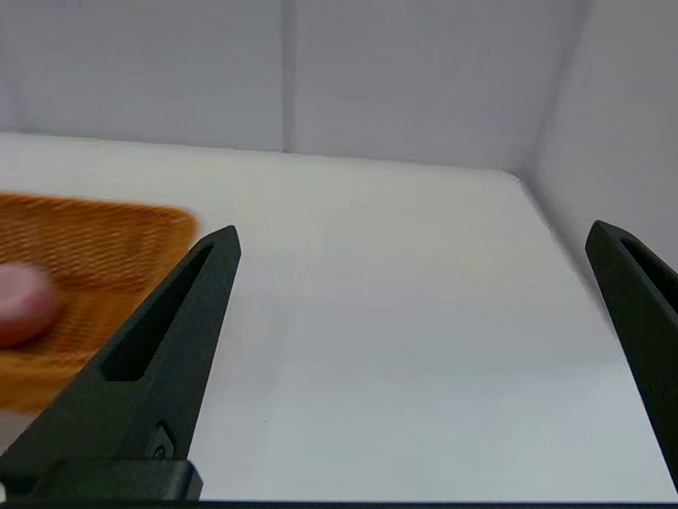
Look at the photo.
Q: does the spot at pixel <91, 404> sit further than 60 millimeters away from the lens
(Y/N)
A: Y
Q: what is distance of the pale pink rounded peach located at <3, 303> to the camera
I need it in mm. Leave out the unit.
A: 341
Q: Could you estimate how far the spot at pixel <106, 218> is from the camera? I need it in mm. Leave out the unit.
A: 388
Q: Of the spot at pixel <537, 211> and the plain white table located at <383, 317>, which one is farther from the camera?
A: spot at pixel <537, 211>
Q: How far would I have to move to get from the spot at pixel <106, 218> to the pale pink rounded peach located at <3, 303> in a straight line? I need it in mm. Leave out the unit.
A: 94
